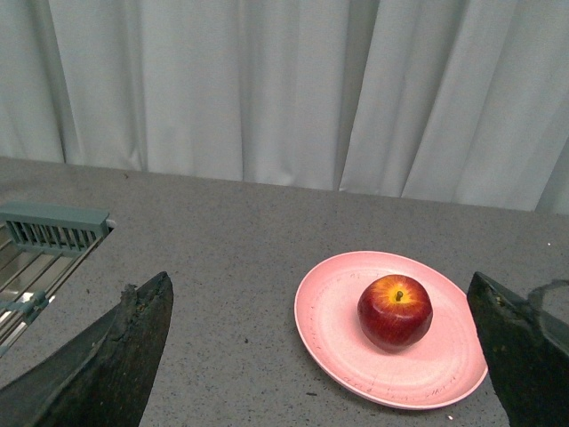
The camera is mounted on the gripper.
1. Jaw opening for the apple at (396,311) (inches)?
Approximately 3.2 in.
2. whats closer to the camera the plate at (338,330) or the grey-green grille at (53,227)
The plate.
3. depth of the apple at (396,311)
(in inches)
Approximately 14.7 in.
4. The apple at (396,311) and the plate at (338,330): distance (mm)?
Approximately 85 mm.
